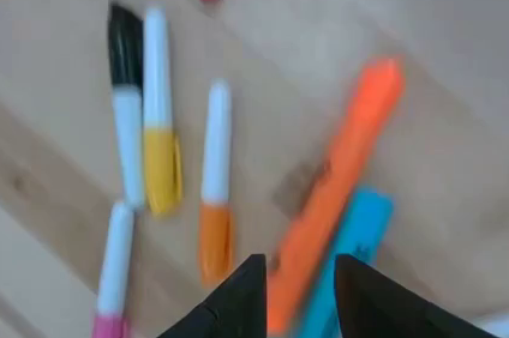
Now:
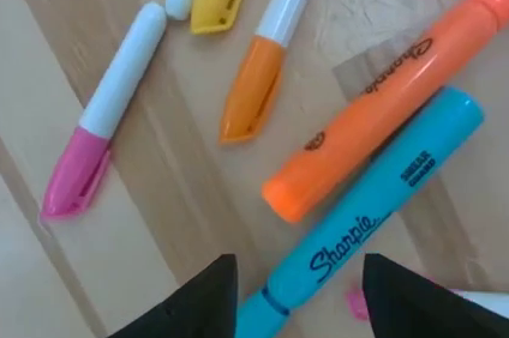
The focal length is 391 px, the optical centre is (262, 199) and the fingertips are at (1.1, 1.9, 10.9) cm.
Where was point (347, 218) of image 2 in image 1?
[320, 314]
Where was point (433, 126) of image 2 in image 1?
[358, 223]
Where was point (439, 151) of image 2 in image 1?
[369, 239]
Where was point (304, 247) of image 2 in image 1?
out of view
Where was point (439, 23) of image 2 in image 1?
[331, 146]
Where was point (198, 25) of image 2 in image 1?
[157, 208]
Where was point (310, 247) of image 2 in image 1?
out of view
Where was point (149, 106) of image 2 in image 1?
[144, 273]
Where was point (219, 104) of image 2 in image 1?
[194, 256]
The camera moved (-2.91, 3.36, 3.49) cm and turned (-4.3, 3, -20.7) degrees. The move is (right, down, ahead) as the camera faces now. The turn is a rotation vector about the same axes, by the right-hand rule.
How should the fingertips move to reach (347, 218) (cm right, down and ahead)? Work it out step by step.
Same point in image 1: (320, 314)
Lens distortion: small
With the camera's turn undone = (320, 314) rotated by (4.3, -3, 20.7) degrees = (261, 292)
Parallax in x = 261 - 347 = -86 px
Pixels from centre = 261 - 262 = -1 px
Depth = (focal length * move right - pixels from centre * move ahead) / parallax = (391 * (-2.91) - (-1) * 3.49) / (-86) = (-1137.81 - (-3.49)) / (-86) = -1134.32 / (-86) = 13.2 cm
Right of the camera = (x - centre x) * depth / focal length = (347 - 262) * 13.2 / 391 = 2.9 cm
Down from the camera = (y - centre y) * depth / focal length = (218 - 199) * 13.2 / 391 = 0.6 cm
Offset = (right, down, depth) - fingertips = (2.9, 0.6, 13.2) - (1.1, 1.9, 10.9) = (1.8, -1.3, 2.3) cm
Would the fingertips close on that exact spot? no
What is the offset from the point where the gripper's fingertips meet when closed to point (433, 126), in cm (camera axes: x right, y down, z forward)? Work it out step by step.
Same point in image 1: (358, 223)
Lens distortion: small
With the camera's turn undone = (358, 223) rotated by (4.3, -3, 20.7) degrees = (327, 222)
Parallax in x = 327 - 433 = -106 px
Pixels from centre = 327 - 262 = 65 px
Depth = (focal length * move right - pixels from centre * move ahead) / parallax = (391 * (-2.91) - 65 * 3.49) / (-106) = (-1137.81 - 226.85) / (-106) = -1364.66 / (-106) = 12.9 cm
Right of the camera = (x - centre x) * depth / focal length = (433 - 262) * 12.9 / 391 = 5.6 cm
Down from the camera = (y - centre y) * depth / focal length = (126 - 199) * 12.9 / 391 = -2.4 cm
Offset = (right, down, depth) - fingertips = (5.6, -2.4, 12.9) - (1.1, 1.9, 10.9) = (4.5, -4.3, 2.0) cm
Would the fingertips close on that exact spot? no
